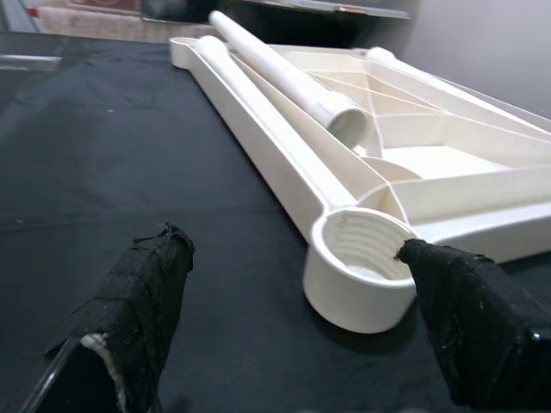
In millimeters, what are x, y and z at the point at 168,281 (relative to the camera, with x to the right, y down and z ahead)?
(-26, 18, 83)

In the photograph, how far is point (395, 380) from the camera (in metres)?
0.15

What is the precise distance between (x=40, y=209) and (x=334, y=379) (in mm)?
201

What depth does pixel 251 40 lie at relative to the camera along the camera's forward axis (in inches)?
19.01

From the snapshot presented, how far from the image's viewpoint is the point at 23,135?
299 millimetres

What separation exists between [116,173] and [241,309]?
16.0cm

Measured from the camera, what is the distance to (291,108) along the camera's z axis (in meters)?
0.34

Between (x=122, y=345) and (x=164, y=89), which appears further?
(x=164, y=89)

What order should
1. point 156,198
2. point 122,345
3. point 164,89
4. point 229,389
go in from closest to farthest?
point 122,345
point 229,389
point 156,198
point 164,89

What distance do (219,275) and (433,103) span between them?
35.9 centimetres

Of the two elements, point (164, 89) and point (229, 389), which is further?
point (164, 89)

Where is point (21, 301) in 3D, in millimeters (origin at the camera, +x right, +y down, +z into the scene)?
(-120, 45, 162)

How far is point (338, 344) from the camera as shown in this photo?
0.16 meters

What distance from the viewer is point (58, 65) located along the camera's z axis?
0.49 metres

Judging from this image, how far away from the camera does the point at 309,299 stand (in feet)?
0.59

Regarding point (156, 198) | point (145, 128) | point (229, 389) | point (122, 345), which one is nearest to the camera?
point (122, 345)

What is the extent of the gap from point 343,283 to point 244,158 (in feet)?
0.59

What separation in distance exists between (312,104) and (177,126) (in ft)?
0.45

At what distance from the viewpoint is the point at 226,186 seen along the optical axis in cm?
26.9

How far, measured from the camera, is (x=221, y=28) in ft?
1.83

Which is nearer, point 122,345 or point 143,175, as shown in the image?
point 122,345

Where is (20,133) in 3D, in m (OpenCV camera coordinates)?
(-0.224, -0.062, 0.302)
